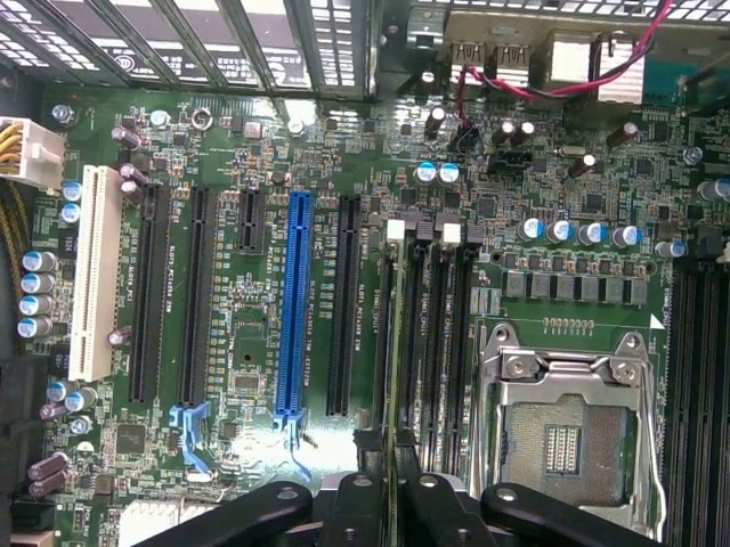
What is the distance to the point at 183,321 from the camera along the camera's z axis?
0.620 feet

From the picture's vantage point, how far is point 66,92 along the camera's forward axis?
0.191 metres

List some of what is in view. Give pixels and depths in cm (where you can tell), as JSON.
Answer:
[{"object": "motherboard", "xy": [264, 127], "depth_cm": 19.1}, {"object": "ram", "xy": [396, 365]}, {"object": "processor socket", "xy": [565, 433], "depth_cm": 18.6}]

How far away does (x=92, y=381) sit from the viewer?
188mm

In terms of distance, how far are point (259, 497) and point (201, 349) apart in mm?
109

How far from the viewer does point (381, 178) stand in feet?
0.626

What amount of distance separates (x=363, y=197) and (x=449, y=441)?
0.357 ft

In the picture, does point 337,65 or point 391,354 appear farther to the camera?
point 391,354

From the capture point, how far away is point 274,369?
0.189 meters

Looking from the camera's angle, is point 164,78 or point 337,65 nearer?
point 337,65

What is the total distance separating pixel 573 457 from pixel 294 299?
0.134 metres

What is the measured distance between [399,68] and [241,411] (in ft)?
0.515

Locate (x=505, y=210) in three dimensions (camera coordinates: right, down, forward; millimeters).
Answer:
(60, -29, 191)

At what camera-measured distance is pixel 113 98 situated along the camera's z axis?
0.191 meters

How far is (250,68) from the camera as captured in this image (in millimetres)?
170

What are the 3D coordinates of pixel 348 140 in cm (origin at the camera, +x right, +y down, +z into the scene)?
(-0.7, -5.9, 19.1)

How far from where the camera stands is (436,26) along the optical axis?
0.163 m
